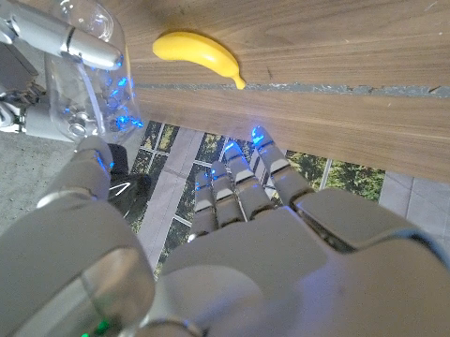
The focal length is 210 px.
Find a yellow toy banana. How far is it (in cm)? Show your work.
Position in the image: (182, 46)
Opposite edges: (159, 38), (238, 69)
Apparent size = √((238 - 159)² + (69 - 38)²) = 85 px
Real size ≈ 13.1 cm
Distance from the camera = focal length · real size / apparent size = 210 · 13.1 / 85 = 32.4 cm
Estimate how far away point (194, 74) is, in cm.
42.5
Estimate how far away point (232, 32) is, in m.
0.280
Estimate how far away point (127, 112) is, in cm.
19.7
